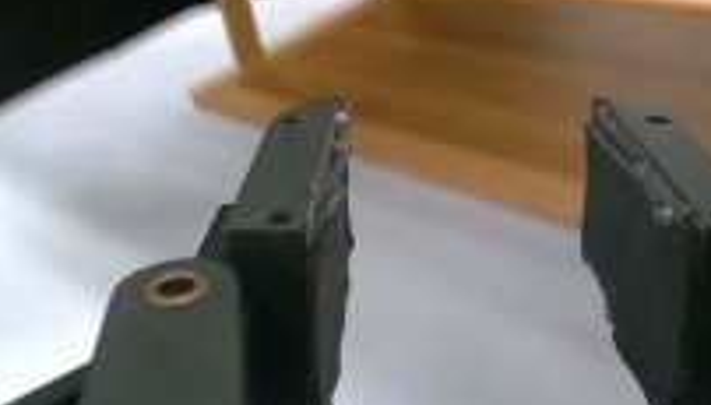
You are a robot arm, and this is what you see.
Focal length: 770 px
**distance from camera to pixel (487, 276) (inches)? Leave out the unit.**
11.9

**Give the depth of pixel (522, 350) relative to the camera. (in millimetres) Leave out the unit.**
270

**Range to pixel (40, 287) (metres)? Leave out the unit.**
0.366

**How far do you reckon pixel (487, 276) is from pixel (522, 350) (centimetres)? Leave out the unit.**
3.9

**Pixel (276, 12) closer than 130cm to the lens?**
yes

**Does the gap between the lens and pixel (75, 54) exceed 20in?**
yes

